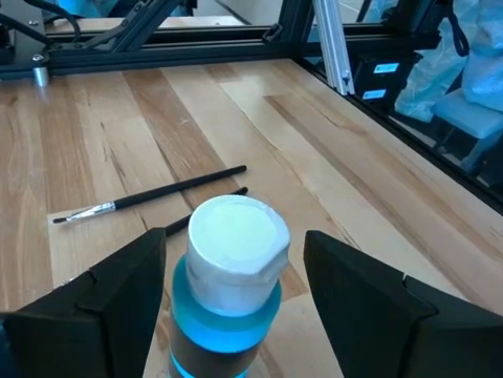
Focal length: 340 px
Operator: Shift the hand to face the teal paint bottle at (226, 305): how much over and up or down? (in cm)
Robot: left 0.5cm and down 0.1cm
